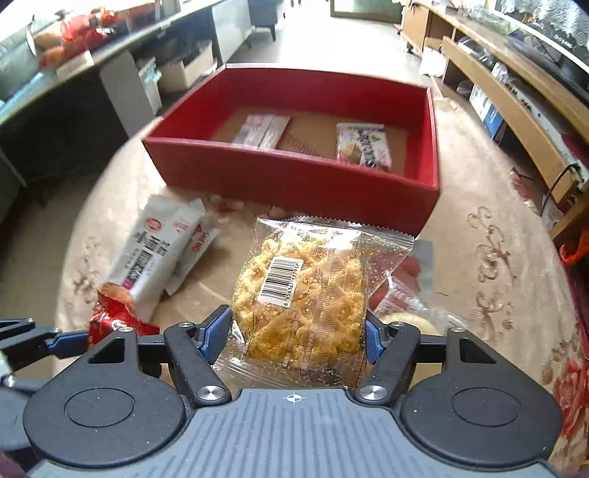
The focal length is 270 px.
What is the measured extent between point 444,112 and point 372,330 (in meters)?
0.38

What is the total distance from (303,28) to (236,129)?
180.3 centimetres

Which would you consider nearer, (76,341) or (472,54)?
(76,341)

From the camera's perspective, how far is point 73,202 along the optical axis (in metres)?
0.53

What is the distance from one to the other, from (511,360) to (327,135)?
30.4 cm

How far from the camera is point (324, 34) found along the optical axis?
54.04 inches

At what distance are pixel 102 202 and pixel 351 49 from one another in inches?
57.59

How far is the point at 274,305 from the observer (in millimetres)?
116

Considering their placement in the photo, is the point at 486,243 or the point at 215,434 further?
the point at 486,243

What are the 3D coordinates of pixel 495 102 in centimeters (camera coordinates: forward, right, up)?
(40.3, 42.3, 30.9)

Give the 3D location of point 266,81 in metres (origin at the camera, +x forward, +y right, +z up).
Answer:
(0.307, -0.037, 0.216)

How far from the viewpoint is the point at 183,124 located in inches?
10.70

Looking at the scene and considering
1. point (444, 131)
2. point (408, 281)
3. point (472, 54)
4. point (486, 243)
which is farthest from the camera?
point (472, 54)

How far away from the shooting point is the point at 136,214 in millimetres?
263

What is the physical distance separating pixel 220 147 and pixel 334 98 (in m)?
0.18

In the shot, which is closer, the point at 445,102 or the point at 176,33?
the point at 445,102

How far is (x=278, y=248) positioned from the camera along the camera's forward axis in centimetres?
13.1

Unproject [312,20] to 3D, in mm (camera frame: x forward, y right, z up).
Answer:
(1648, 139, 1837)

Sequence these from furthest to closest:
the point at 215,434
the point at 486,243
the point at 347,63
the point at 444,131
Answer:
1. the point at 347,63
2. the point at 444,131
3. the point at 486,243
4. the point at 215,434

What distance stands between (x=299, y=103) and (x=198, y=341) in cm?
32.3

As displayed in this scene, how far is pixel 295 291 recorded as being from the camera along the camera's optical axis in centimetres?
11.6

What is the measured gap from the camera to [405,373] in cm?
6.3

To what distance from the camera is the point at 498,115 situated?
48.7 cm
